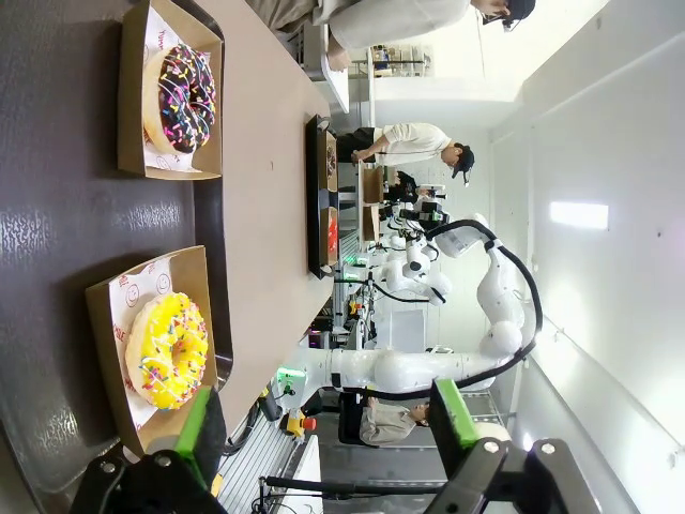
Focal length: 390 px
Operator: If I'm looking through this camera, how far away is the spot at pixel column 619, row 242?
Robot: Estimated at 213.2 centimetres.
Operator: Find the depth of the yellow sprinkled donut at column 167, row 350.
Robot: It's about 27.1 centimetres away.
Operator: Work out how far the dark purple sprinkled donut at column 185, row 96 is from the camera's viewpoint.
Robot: About 27.3 centimetres.
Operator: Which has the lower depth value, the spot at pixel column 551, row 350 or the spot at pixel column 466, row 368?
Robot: The spot at pixel column 466, row 368 is the nearer one.
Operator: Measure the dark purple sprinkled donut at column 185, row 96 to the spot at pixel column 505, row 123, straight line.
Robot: approx 483.0 centimetres
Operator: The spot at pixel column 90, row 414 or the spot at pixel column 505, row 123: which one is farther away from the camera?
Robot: That's the spot at pixel column 505, row 123.
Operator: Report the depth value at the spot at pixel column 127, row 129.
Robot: It's roughly 23.7 centimetres from the lens.
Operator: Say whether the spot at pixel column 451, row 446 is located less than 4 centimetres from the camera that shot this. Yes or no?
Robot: No.
